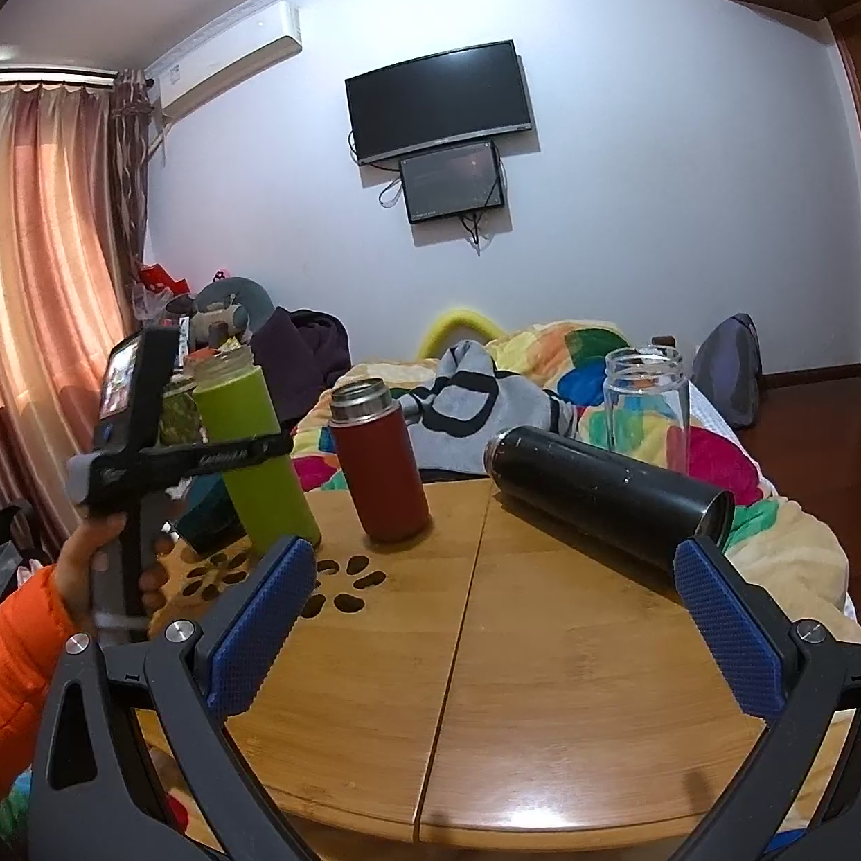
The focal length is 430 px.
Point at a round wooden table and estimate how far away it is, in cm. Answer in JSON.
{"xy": [571, 654], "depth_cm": 21.0}
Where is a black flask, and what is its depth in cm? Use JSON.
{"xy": [605, 494], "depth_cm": 26.7}
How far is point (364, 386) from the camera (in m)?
0.321
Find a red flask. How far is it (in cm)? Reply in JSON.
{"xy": [380, 467], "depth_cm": 31.7}
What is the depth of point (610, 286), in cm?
172.9
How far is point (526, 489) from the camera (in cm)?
33.0
